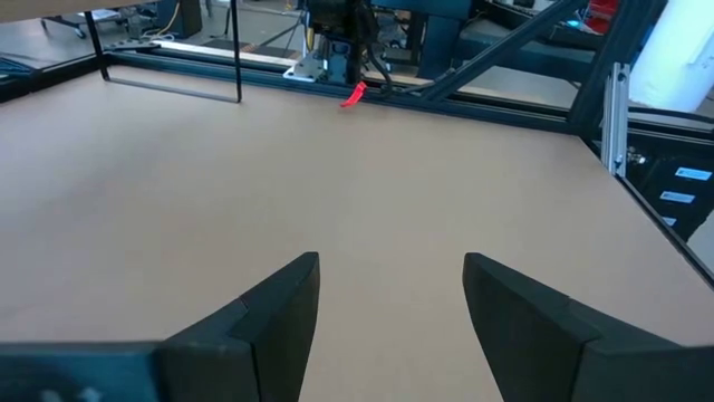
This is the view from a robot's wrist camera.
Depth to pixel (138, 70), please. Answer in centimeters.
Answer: Approximately 59.2 cm.
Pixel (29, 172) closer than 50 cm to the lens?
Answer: yes
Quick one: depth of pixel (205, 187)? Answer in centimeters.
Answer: Estimated at 35.0 cm.
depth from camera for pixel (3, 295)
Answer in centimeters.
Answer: 22.4 cm or so.
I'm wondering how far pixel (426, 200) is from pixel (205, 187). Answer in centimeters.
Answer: Approximately 22.5 cm.
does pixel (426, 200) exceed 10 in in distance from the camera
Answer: yes
